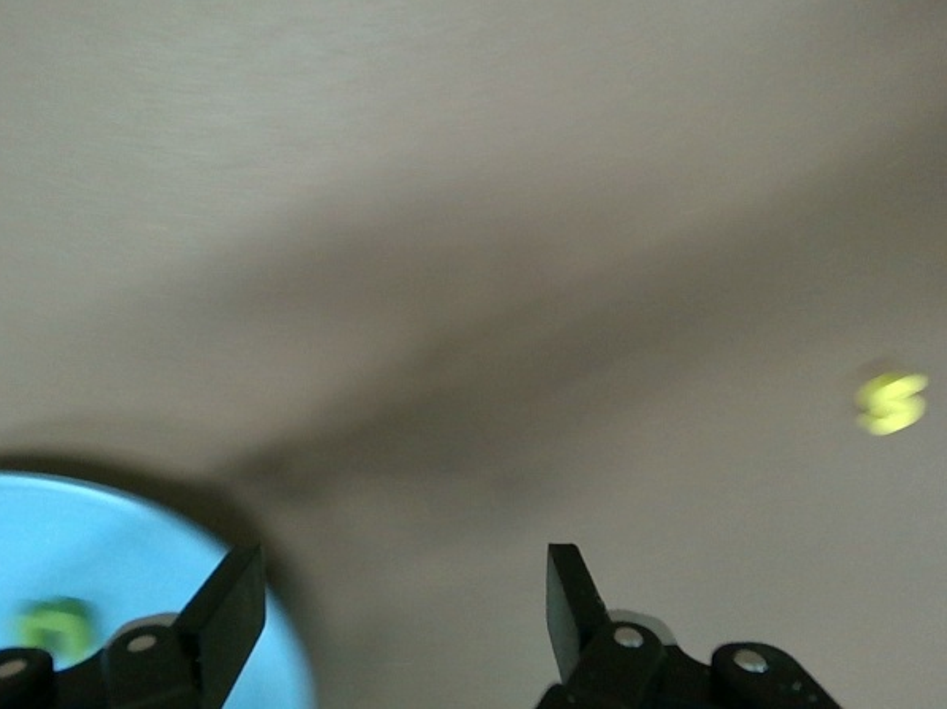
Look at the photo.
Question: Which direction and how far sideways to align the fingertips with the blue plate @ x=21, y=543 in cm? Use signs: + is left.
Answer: +13.8

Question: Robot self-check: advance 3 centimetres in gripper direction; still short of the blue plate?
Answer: Yes

